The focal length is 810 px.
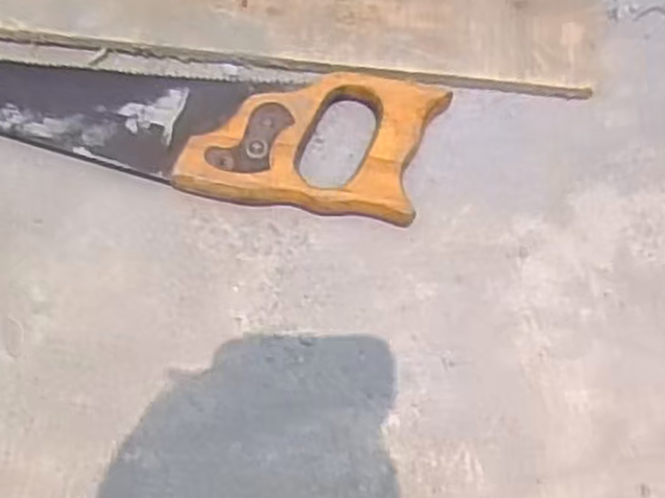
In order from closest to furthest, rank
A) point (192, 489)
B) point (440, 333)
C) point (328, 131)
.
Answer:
1. point (192, 489)
2. point (440, 333)
3. point (328, 131)

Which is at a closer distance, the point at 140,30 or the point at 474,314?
the point at 474,314

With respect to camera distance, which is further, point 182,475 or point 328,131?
point 328,131

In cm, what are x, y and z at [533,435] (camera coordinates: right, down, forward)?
(11.5, 10.8, 47.2)

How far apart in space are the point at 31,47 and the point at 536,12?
345 mm

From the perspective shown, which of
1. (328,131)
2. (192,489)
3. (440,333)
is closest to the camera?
(192,489)

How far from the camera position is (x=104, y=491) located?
43.6 centimetres

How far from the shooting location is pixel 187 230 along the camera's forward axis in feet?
1.66

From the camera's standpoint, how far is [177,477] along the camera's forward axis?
17.46 inches

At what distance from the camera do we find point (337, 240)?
0.51 m

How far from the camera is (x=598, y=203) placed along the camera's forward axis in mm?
542

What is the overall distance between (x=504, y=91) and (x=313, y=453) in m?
0.28

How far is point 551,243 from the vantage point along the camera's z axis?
52.5 cm

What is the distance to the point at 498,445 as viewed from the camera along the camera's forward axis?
0.47m

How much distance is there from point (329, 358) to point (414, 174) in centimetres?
13.6

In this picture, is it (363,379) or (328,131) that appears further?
(328,131)

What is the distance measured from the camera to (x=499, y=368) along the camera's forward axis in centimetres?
48.8

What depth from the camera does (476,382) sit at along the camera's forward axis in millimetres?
483

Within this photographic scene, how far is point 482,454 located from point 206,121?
267 millimetres

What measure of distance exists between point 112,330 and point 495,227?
0.25 meters

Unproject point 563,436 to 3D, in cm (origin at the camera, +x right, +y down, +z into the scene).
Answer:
(13.2, 10.8, 47.3)

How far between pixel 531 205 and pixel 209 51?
23.6 centimetres

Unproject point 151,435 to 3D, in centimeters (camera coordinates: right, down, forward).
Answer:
(-10.3, 10.6, 45.1)
